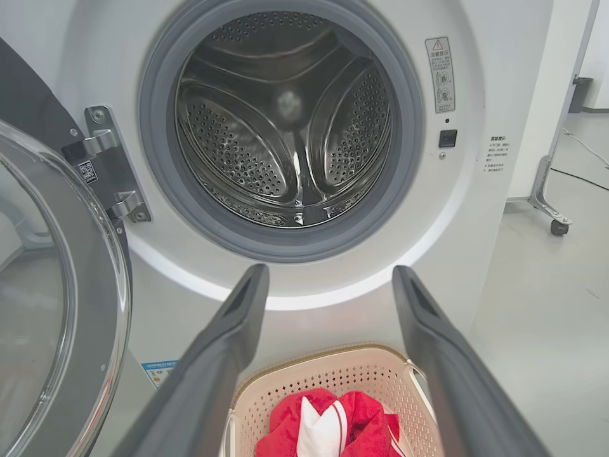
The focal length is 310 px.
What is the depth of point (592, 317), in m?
0.712
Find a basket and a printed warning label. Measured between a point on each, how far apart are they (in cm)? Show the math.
Basket: at (368, 369), depth ≈ 50.8 cm
Printed warning label: at (439, 52), depth ≈ 32.5 cm
Offset in the image plane ≈ 41.8 cm
Depth offset = 50.8 - 32.5 = 18.3 cm
Straight-line distance = sqrt(offset in the image plane^2 + depth offset^2) = sqrt(41.8^2 + 18.3^2) = 45.6 cm
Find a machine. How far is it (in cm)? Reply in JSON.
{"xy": [283, 134], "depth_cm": 69.7}
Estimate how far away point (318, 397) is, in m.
0.486
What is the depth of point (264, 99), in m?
0.657
